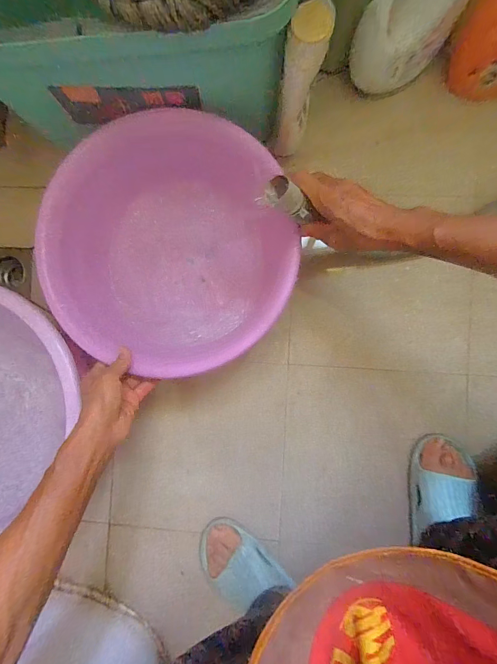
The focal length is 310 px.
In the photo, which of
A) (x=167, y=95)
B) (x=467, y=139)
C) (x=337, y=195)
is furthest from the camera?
(x=467, y=139)

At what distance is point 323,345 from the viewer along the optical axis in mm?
537

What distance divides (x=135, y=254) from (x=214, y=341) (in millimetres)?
217

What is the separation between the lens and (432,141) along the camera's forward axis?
603 millimetres

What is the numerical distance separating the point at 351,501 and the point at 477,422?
0.248m

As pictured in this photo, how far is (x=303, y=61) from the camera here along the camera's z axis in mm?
356

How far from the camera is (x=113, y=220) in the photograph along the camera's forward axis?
0.507 m

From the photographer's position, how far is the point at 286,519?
0.521 m

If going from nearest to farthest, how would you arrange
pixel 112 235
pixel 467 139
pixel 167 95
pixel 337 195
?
1. pixel 337 195
2. pixel 167 95
3. pixel 112 235
4. pixel 467 139

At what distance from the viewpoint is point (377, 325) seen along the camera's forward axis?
0.534 m

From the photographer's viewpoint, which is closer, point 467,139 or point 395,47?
point 395,47

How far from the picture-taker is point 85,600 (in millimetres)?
525

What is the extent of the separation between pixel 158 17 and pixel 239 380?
0.469 m

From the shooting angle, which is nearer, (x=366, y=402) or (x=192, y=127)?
(x=192, y=127)

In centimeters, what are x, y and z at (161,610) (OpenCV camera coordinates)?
(-15.2, 48.7, 53.6)

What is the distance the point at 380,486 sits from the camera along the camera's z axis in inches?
20.42

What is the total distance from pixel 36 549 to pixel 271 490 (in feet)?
1.171

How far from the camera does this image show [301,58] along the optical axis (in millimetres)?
353

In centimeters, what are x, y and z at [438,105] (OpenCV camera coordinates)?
(34.5, -41.0, 55.6)

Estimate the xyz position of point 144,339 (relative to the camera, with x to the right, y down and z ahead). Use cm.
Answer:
(-16.4, 1.2, 48.1)

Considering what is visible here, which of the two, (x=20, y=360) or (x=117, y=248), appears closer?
(x=20, y=360)

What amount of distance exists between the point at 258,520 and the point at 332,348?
0.321 metres

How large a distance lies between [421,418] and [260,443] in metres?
0.275
